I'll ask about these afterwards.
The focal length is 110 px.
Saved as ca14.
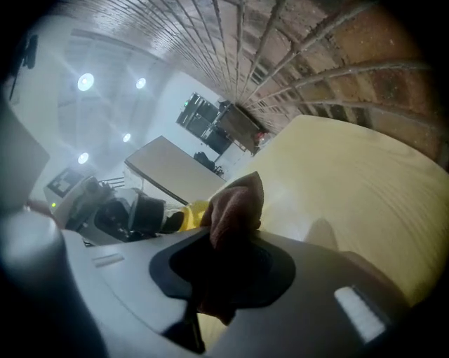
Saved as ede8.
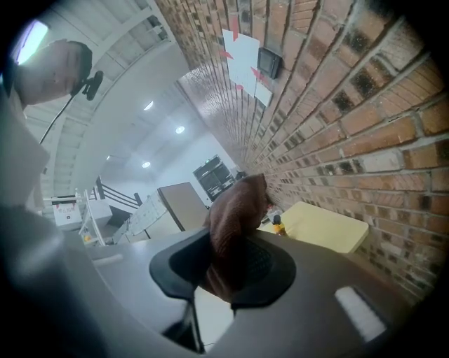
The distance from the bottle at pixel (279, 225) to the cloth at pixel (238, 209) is 50 cm.
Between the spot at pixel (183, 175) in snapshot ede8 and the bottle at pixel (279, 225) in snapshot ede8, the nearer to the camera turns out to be the bottle at pixel (279, 225) in snapshot ede8.
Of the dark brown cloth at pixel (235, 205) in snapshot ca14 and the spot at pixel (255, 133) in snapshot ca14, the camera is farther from the spot at pixel (255, 133) in snapshot ca14.
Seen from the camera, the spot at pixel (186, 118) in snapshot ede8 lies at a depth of 510 cm.
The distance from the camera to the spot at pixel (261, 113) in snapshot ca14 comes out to 92 cm.
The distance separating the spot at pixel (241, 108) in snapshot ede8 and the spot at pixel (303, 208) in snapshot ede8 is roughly 86 cm.
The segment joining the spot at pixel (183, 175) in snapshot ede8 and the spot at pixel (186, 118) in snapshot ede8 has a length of 313 cm.
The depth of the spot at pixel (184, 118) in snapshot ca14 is 475 cm.
